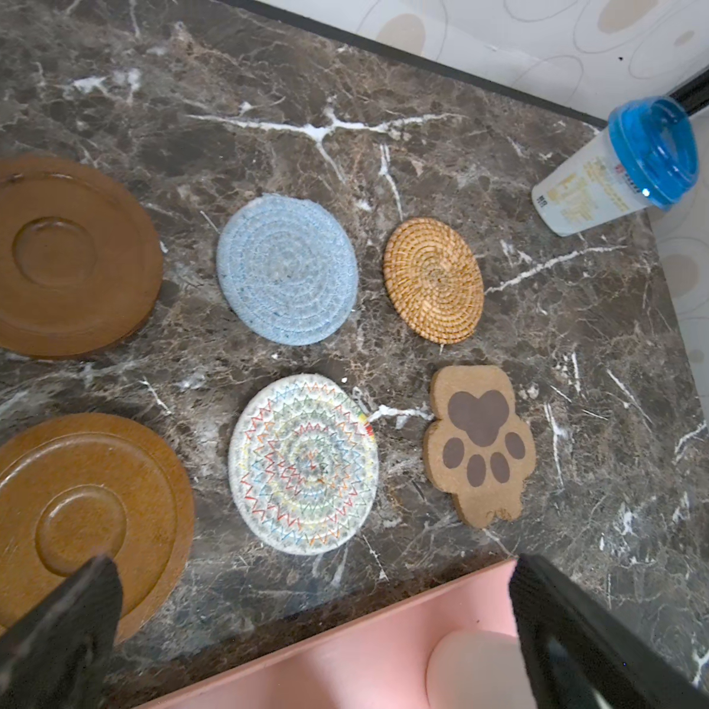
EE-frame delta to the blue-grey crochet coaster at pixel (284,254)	Left 2.3 centimeters, up 2.0 centimeters and forward 21.9 centimeters
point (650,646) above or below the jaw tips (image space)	Below
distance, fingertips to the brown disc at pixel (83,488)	16.3 centimeters
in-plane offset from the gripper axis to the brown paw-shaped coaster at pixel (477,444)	Right 13.1 centimeters and down 11.9 centimeters
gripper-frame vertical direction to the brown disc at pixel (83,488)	Down
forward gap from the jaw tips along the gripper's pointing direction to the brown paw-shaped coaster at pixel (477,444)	19.5 centimeters
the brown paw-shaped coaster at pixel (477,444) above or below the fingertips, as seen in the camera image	Above
